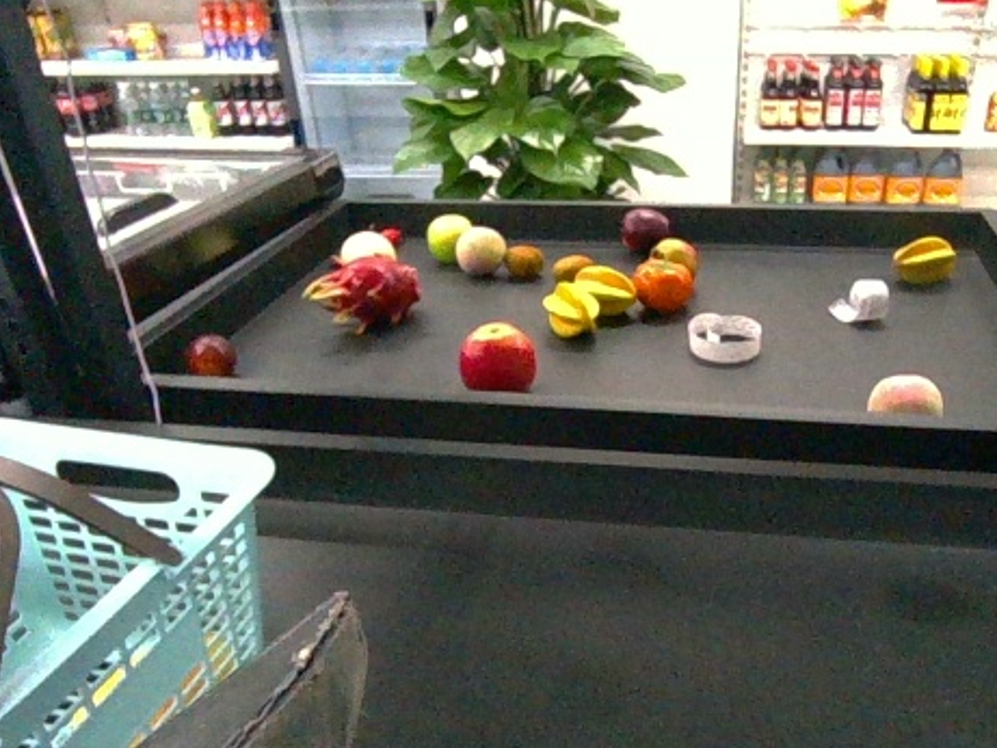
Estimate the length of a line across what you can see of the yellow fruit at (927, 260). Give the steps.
Physical size ≈ 9.0 cm
Endpoints: (895, 269), (954, 254)
Size in the image = √((954 − 895)² + (269 − 254)²) = 61 px
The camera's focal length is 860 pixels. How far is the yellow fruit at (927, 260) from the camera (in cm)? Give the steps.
Distance from the camera = focal length × physical size ÷ size in the image = 860 × 9.0 ÷ 61 = 126.9 cm
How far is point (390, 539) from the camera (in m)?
0.808
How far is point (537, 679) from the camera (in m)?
0.662
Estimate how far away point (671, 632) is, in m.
0.700
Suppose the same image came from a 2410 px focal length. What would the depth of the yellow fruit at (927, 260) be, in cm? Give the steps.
Distance from the camera = focal length × physical size ÷ size in the image = 2410 × 9.0 ÷ 61 = 355.6 cm
